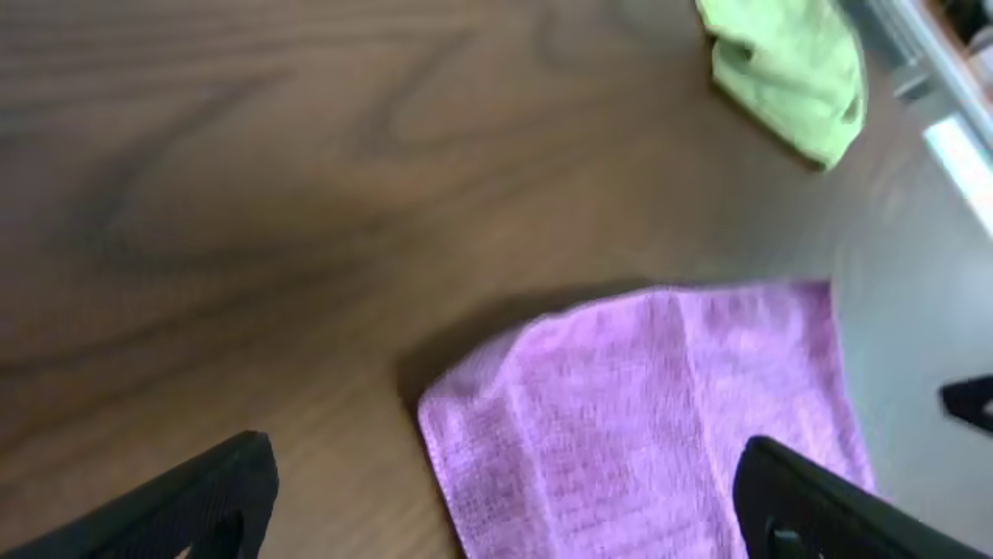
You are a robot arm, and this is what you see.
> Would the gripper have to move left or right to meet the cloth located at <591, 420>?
right
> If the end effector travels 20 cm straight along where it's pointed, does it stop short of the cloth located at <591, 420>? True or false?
false
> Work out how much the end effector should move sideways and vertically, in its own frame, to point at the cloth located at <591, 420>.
right by 4.2 cm, down by 8.4 cm
